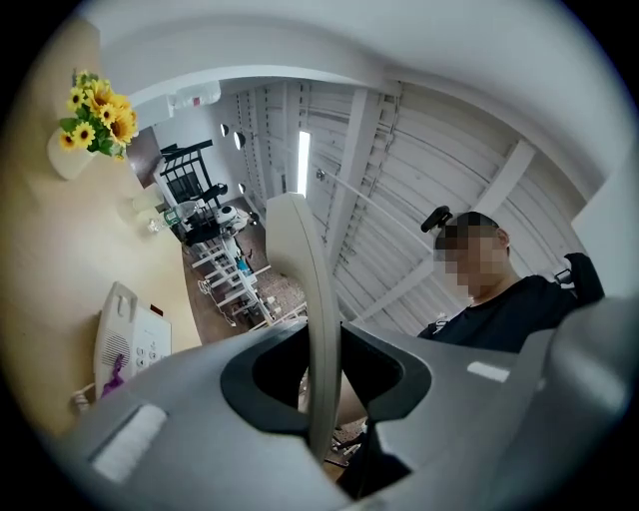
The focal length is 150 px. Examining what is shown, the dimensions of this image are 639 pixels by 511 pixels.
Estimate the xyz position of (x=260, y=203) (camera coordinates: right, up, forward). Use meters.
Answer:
(-2.549, 1.973, 5.871)

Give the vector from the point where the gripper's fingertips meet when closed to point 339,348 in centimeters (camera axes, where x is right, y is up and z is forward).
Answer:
(0.5, -1.6, -1.6)

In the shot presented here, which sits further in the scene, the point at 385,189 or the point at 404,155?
the point at 385,189

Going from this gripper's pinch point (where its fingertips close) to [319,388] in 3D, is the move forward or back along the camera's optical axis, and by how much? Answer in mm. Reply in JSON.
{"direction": "back", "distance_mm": 29}

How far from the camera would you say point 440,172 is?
1.340 metres

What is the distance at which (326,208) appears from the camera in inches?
137.56

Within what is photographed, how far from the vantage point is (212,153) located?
4.139 metres

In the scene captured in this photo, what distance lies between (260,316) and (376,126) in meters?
5.371

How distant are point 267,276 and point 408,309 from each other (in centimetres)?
444.8

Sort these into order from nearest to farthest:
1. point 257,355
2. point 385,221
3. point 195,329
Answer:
point 257,355, point 195,329, point 385,221

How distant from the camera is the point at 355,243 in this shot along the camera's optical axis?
3.275 meters

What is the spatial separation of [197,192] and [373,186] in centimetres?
404.6

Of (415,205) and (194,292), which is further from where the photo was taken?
(194,292)

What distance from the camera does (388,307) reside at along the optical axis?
3.290 m

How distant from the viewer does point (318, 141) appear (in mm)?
2600

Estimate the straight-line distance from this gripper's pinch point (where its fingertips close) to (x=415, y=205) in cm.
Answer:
220.5

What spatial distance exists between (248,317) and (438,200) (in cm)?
538.0

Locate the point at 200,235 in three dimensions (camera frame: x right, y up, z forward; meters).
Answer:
(-2.322, 0.293, 2.426)

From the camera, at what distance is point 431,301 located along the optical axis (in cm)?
224.4

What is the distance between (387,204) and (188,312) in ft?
8.161

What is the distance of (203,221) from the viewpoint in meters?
2.437

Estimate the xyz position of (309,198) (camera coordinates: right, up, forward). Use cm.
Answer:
(-33.0, 141.4, 393.1)

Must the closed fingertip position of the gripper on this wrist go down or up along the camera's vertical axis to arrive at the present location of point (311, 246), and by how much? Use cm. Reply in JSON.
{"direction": "up", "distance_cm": 5.6}

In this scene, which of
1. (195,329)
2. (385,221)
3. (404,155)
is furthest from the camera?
(385,221)

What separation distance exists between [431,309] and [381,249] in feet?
4.911

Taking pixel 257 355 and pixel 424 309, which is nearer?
pixel 257 355

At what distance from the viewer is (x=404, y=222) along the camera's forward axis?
2.040 metres
